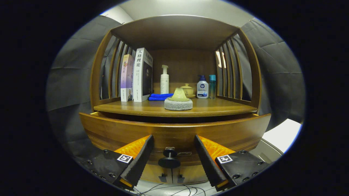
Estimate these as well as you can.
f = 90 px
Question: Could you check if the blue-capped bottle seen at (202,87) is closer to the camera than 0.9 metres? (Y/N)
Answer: Y.

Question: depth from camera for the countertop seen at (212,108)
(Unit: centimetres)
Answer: 22.1 centimetres.

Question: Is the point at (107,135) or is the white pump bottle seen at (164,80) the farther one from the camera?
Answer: The white pump bottle seen at (164,80).

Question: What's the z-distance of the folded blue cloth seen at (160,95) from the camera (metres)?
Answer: 0.375 metres.

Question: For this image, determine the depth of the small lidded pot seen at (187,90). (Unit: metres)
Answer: 0.416 metres.

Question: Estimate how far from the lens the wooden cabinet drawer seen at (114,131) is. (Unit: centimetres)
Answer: 14.2 centimetres.

